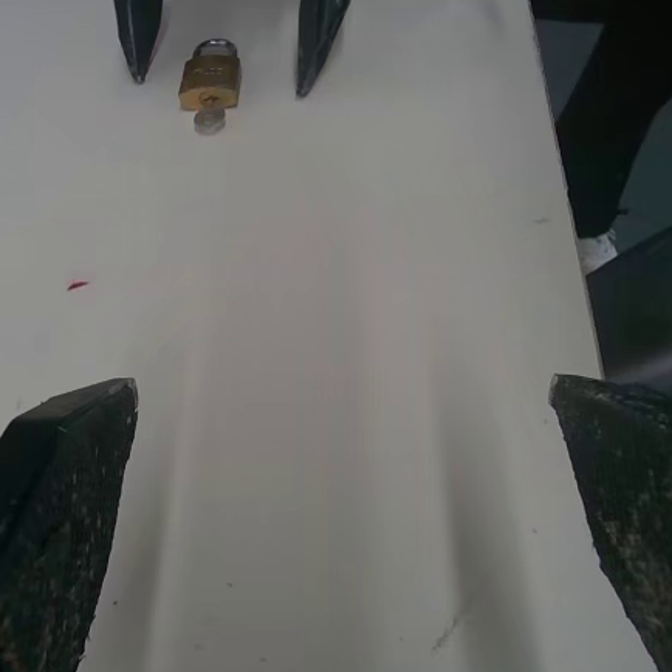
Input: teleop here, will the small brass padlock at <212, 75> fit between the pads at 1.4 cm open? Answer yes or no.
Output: No
